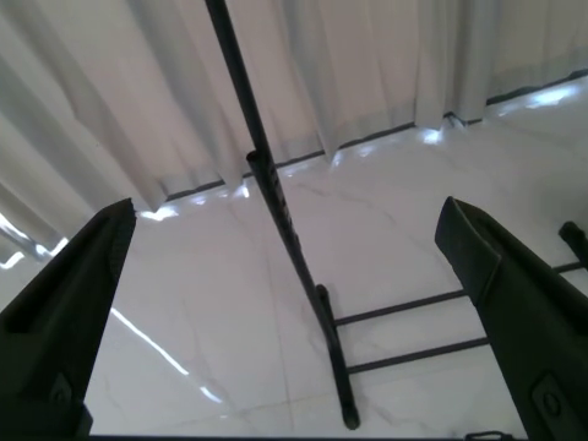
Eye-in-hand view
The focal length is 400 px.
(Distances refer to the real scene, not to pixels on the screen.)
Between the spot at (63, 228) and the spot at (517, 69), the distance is 5.9 ft.
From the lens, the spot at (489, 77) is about 4.6 ft away.
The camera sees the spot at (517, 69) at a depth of 4.9 ft.
